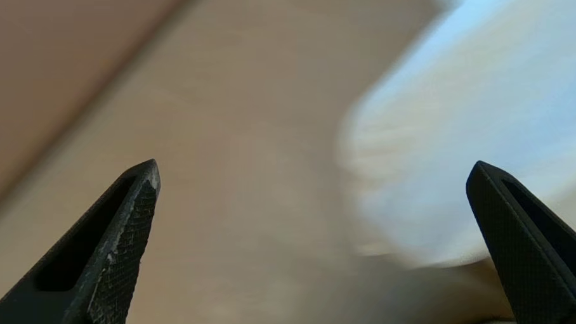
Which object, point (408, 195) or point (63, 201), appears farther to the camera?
point (63, 201)

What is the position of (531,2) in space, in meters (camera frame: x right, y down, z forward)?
(0.174, -0.113, 0.302)

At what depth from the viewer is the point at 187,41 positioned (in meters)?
1.054

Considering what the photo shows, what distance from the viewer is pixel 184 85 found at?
100.3 cm

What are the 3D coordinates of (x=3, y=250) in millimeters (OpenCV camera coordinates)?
(-594, 185, 829)

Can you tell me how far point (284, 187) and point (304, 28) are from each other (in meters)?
0.439

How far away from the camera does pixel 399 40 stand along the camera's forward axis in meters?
1.080

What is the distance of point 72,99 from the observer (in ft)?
2.969

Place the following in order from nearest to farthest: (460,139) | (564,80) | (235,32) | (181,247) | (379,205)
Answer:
(564,80), (460,139), (379,205), (181,247), (235,32)

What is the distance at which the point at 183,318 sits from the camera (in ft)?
2.638

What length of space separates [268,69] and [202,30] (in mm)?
204

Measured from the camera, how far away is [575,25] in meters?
0.287

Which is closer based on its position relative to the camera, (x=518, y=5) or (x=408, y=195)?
(x=518, y=5)

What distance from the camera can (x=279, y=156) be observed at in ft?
3.066

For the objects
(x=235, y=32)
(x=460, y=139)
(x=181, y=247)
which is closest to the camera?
(x=460, y=139)

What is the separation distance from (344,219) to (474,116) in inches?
21.34

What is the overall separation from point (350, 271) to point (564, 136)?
59.4cm

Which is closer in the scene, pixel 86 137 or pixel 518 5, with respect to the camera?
pixel 518 5

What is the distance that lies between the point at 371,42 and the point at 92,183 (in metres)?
0.756

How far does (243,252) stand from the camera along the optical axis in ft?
2.808

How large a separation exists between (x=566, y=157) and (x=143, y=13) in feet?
3.102

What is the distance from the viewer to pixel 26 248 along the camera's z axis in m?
0.832

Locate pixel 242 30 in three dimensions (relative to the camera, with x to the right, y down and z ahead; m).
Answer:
(-0.115, -0.333, 1.074)
